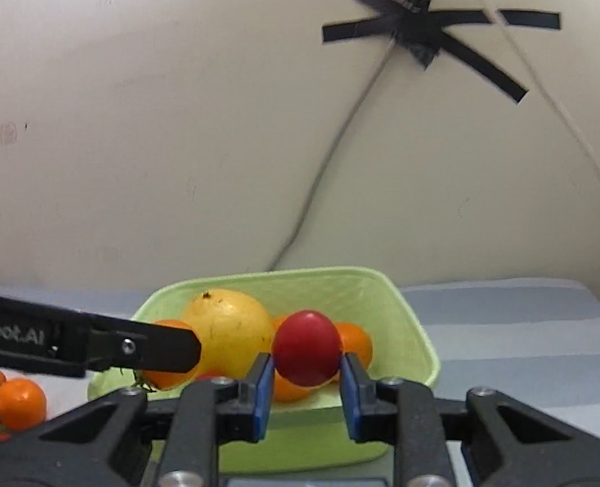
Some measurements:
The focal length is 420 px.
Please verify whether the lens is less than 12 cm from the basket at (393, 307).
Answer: no
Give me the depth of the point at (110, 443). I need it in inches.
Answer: 2.5 in
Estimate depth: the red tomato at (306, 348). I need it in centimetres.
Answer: 13.1 cm
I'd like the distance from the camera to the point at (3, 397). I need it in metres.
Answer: 0.208 m
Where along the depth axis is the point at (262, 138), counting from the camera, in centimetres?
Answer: 39.3 cm
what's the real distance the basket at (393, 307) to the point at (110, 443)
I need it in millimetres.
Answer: 212 mm
